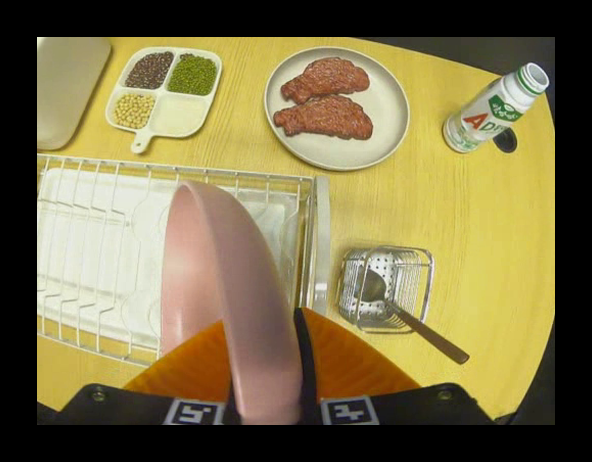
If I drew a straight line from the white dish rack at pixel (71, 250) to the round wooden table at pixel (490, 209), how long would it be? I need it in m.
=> 0.592 m
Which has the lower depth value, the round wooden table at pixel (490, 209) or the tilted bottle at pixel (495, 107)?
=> the tilted bottle
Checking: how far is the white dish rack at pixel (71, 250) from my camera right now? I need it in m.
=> 0.376 m
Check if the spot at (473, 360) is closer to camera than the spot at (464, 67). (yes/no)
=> yes
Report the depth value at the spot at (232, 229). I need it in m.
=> 0.123 m
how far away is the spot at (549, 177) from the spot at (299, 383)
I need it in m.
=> 0.593 m
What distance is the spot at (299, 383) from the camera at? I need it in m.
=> 0.092 m
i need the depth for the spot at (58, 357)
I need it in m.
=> 0.356 m
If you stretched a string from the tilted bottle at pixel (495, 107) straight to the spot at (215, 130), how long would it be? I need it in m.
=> 0.363 m
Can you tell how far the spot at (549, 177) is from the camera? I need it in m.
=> 0.459 m
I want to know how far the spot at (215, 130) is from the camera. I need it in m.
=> 0.423 m
